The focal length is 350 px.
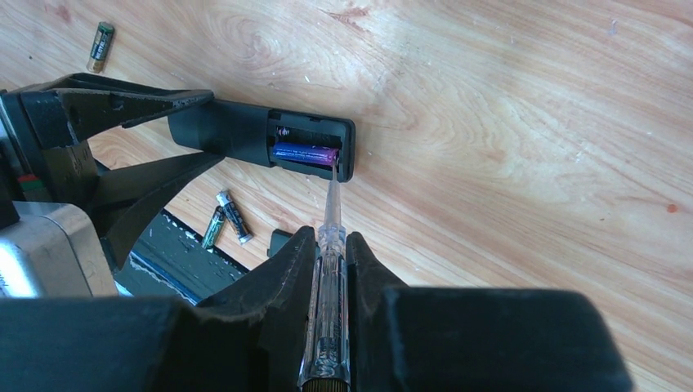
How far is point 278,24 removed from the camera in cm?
21.4

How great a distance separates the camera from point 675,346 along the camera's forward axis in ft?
0.57

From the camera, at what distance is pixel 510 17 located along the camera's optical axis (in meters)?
0.16

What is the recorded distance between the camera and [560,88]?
0.16 metres

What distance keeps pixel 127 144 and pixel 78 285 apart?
237mm

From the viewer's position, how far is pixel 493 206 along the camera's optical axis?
19.2 centimetres

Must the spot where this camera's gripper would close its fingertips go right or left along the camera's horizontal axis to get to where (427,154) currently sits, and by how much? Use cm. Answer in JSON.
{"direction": "right", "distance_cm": 5.4}

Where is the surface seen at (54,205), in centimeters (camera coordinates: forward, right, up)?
(10.5, -8.8, -0.3)

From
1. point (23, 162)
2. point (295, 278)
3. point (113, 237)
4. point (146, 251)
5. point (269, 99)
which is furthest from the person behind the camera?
point (146, 251)

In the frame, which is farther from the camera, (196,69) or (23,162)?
(196,69)

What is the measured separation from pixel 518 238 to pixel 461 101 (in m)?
0.08

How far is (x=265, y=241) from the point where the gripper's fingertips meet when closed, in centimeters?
13.4

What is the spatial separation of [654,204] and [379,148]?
137 millimetres

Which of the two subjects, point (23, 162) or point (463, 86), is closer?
point (23, 162)

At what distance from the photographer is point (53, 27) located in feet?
0.99

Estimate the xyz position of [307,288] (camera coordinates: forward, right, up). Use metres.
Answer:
(0.111, -0.011, -0.030)

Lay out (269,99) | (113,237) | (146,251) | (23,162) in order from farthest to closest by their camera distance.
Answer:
(146,251) > (269,99) > (113,237) > (23,162)

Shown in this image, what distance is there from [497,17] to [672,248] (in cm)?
13.7

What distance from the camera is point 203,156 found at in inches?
9.55

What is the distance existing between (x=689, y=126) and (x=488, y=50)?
91mm

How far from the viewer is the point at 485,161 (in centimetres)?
18.7

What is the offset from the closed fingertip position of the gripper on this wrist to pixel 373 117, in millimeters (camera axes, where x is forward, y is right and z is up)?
(57, 24, 63)

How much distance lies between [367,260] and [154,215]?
0.15 meters

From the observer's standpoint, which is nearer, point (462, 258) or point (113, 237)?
point (113, 237)

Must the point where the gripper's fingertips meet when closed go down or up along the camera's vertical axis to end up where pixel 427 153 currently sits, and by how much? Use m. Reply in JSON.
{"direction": "up", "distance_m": 0.041}

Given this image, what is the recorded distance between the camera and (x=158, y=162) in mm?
235

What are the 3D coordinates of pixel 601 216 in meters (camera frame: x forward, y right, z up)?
(0.172, 0.128, -0.011)
